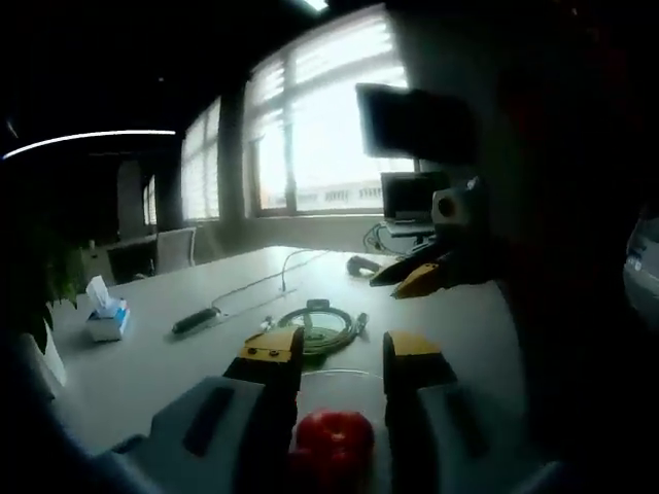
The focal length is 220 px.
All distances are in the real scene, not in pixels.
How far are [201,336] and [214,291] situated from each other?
10.55 inches

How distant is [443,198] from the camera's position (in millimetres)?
266

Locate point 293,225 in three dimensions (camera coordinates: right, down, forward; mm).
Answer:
(-351, -106, 1818)

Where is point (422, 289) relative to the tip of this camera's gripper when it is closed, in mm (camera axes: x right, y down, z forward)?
(90, 1, 79)

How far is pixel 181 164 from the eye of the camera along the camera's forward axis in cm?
346.1

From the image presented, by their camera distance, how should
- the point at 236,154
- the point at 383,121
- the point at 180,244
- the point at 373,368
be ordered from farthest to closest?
the point at 236,154 → the point at 180,244 → the point at 383,121 → the point at 373,368

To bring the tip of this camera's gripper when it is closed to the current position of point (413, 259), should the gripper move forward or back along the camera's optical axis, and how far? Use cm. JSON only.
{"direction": "forward", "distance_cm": 14.8}

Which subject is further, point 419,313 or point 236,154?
point 236,154

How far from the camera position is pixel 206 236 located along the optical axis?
1627mm

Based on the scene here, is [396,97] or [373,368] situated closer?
[373,368]

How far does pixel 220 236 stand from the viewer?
256.5cm

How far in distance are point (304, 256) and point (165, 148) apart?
5112 mm

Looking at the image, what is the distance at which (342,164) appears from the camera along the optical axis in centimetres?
159.9

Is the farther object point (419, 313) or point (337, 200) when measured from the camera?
point (337, 200)

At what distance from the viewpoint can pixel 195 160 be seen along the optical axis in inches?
120.52

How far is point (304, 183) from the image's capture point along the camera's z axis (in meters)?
1.833

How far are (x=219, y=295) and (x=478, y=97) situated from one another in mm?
1531

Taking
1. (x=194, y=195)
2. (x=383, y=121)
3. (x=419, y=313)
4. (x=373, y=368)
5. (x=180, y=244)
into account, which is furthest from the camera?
(x=194, y=195)

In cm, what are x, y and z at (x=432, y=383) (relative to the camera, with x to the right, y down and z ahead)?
(3.4, 5.0, 5.8)

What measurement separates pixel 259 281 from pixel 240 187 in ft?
5.989

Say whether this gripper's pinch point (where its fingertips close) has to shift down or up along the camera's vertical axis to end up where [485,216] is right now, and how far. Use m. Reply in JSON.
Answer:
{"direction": "up", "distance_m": 0.079}

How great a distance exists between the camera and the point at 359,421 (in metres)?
0.140

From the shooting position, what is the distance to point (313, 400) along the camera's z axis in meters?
0.223

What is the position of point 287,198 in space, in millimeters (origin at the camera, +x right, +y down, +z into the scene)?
(-434, -365, 1929)

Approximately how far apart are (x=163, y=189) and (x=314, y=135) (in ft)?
16.302

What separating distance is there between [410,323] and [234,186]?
240.5 cm

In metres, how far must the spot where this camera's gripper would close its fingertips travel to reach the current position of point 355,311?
0.370
